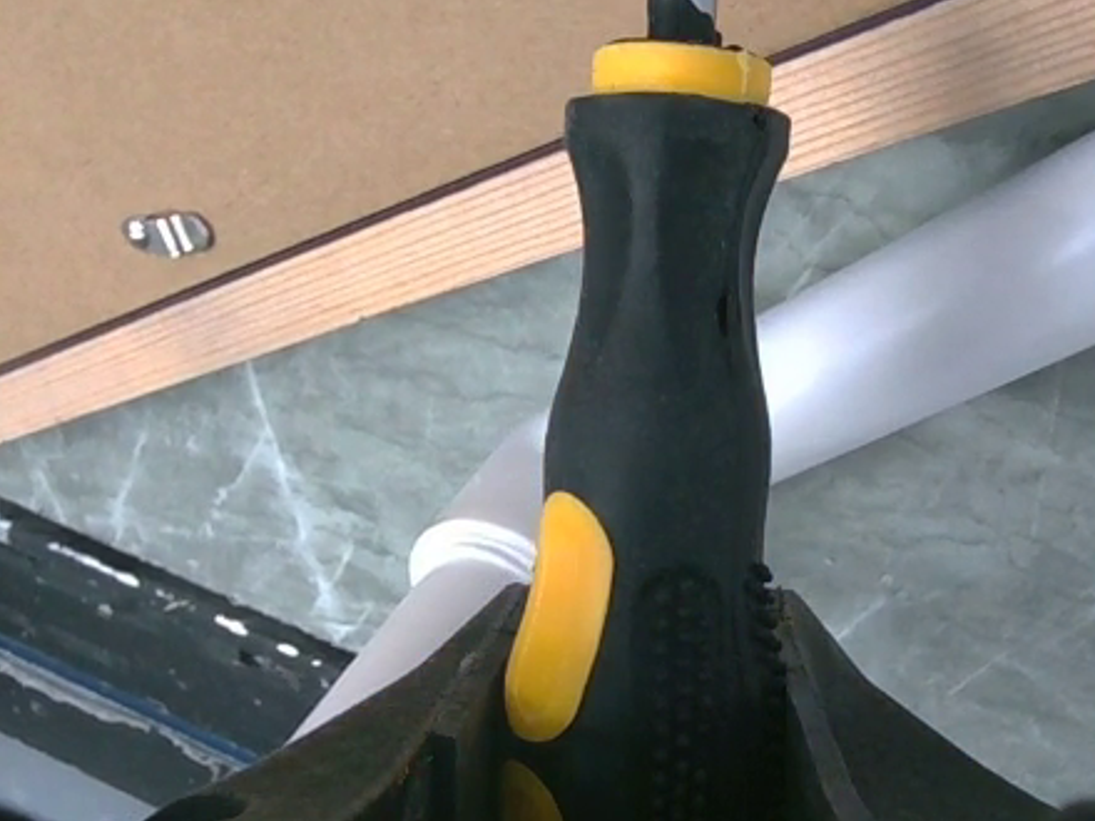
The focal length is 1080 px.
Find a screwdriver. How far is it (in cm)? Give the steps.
Position in the image: (640, 772)
Endpoints: (545, 469), (768, 475)
Size in pixels = √((768 − 545)² + (475 − 469)²) = 223 px
Real size ≈ 2.1 cm
Distance = focal length × real size ÷ size in pixels = 1080 × 2.1 ÷ 223 = 10.2 cm
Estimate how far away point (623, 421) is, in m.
0.099
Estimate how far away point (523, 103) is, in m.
0.168
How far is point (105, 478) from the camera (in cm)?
28.5
